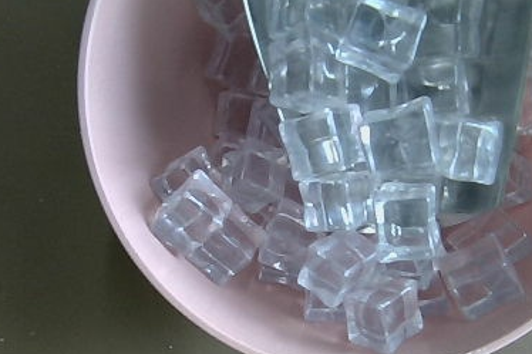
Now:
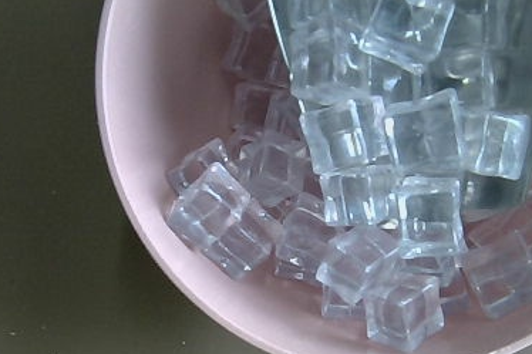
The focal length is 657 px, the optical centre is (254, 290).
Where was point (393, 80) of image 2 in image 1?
[370, 88]
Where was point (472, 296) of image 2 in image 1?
[450, 298]
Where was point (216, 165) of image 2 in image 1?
[199, 172]
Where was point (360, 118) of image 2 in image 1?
[337, 126]
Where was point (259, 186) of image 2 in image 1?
[242, 193]
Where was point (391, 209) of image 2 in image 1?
[369, 215]
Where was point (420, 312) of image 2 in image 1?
[399, 314]
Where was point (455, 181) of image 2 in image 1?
[431, 186]
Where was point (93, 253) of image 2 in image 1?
[80, 260]
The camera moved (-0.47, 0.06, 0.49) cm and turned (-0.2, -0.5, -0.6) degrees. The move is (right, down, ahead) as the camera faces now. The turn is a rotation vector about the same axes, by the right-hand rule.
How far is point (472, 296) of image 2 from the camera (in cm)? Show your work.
Same point in image 1: (450, 298)
Lens distortion: small
Without the rotation = (450, 298) rotated by (0.2, 0.5, 0.6) degrees = (456, 298)
Parallax in x = 456 - 472 = -16 px
Pixels from centre = 456 - 254 = 202 px
Depth = (focal length * move right - pixels from centre * move ahead) / parallax = (657 * (-0.47) - 202 * 0.49) / (-16) = (-308.79 - 98.98) / (-16) = -407.77 / (-16) = 25.5 cm
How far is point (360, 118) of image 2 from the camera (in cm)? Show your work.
Same point in image 1: (337, 126)
Lens distortion: small
Without the rotation = (337, 126) rotated by (0.2, 0.5, 0.6) degrees = (345, 124)
Parallax in x = 345 - 360 = -15 px
Pixels from centre = 345 - 254 = 91 px
Depth = (focal length * move right - pixels from centre * move ahead) / parallax = (657 * (-0.47) - 91 * 0.49) / (-15) = (-308.79 - 44.59) / (-15) = -353.38 / (-15) = 23.6 cm
